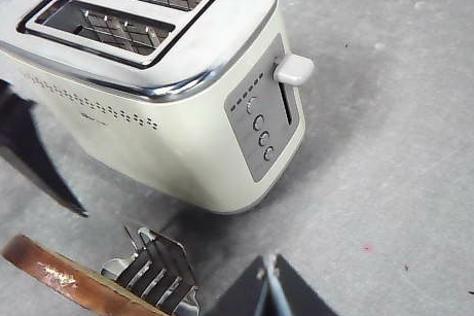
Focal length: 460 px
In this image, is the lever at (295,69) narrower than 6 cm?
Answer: Yes
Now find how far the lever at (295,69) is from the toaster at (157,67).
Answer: 10.6 cm
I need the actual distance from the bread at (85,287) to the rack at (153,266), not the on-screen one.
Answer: 15.6 cm
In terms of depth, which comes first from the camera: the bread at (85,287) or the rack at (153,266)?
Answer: The bread
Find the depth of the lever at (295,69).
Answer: 36.4 cm
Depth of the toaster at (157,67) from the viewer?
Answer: 32.5 cm
